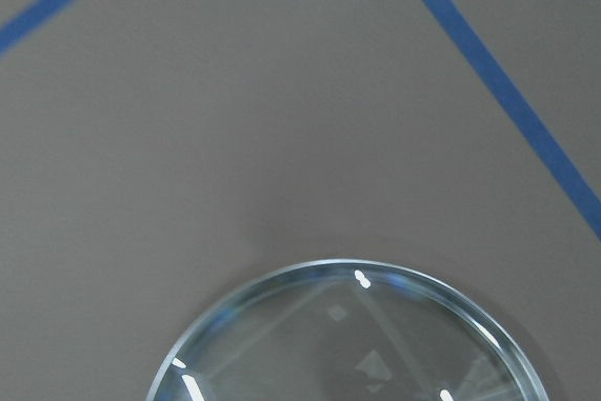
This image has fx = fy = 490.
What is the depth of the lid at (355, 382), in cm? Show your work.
Actual span ~ 16.6 cm
Edge pixels: (154, 382), (539, 382)
Span in pixels = 539 - 154 = 385 px
Depth = focal length * actual span / span in pixels = 490 * 16.6 / 385 = 21.1 cm
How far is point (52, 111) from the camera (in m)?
0.214
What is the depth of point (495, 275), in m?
0.212
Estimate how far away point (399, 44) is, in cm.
21.4
